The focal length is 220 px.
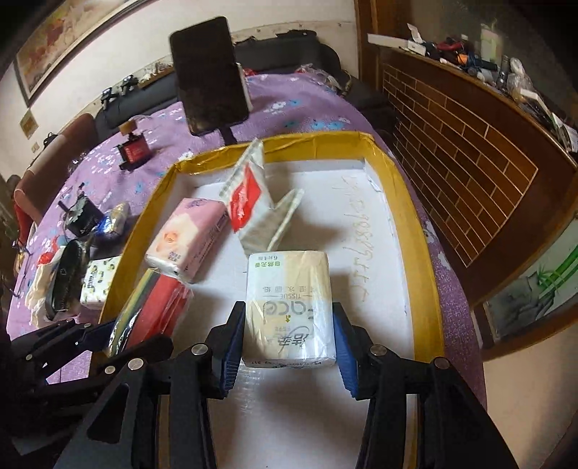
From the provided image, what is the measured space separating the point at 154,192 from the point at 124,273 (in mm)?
94

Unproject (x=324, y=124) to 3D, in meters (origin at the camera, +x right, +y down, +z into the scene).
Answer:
(0.056, -0.177, 0.275)

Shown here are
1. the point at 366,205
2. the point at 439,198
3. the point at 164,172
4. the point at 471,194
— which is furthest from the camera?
the point at 439,198

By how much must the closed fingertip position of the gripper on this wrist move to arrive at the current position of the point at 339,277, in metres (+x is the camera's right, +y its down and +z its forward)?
(0.039, -0.015, 0.031)

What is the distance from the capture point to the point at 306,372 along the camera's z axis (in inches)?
5.01

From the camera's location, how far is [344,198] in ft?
0.66

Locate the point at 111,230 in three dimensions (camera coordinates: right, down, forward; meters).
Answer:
(-0.212, -0.023, 0.209)

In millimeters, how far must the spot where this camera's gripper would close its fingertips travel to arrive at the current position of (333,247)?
70

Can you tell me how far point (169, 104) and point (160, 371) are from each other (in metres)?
1.65

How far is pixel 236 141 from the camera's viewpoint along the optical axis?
0.29m

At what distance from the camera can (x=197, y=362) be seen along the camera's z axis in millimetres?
69

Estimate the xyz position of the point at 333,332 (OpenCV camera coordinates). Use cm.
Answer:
(2.4, 4.1, 10.3)

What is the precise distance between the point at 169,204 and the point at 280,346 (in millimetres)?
203

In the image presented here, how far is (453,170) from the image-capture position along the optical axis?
23.90 inches

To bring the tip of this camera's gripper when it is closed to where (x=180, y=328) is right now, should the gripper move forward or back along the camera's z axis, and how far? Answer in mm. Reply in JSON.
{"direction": "forward", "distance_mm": 29}

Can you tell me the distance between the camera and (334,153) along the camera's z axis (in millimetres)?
210

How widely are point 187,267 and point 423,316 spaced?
174mm

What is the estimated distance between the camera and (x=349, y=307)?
14.6cm

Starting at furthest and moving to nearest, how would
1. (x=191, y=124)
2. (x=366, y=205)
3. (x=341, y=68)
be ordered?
(x=341, y=68) → (x=191, y=124) → (x=366, y=205)

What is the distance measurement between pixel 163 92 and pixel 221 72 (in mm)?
1409

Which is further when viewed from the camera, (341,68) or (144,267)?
(341,68)

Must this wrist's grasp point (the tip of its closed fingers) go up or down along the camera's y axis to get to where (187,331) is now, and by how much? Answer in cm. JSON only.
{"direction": "down", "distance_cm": 2.9}

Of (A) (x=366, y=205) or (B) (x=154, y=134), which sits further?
(B) (x=154, y=134)

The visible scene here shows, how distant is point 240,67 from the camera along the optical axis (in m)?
0.20

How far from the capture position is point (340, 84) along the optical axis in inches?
38.86

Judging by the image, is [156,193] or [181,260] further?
[156,193]

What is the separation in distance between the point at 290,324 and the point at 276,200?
13.9 cm
